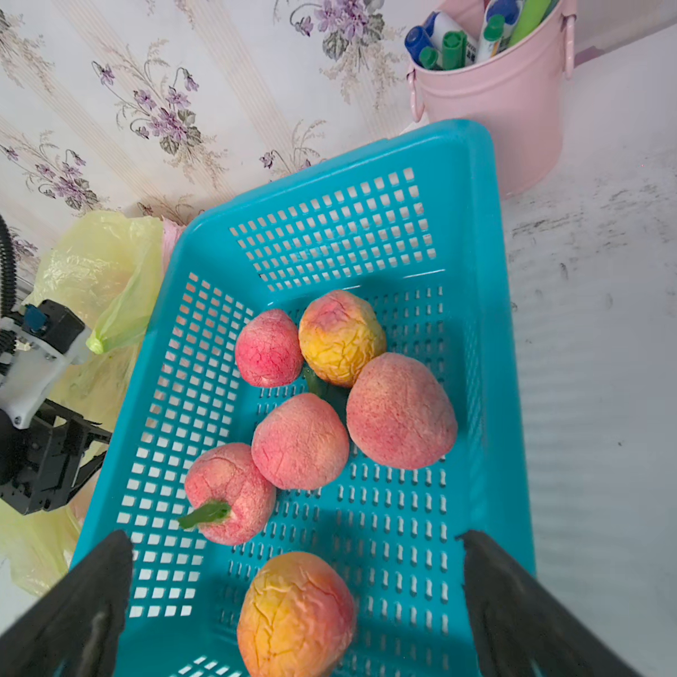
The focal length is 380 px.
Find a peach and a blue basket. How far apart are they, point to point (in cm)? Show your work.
Peach: pixel (400, 417), depth ~ 22.4 cm
Blue basket: pixel (382, 224), depth ~ 30.2 cm
Difference across the image ~ 12.8 cm
Depth difference = 30.2 - 22.4 = 7.8 cm
Distance = sqrt(difference across the image**2 + depth difference**2) = sqrt(12.8**2 + 7.8**2) = 15.0 cm
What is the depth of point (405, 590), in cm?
23.8
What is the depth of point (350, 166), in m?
0.275
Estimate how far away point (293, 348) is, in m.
0.314
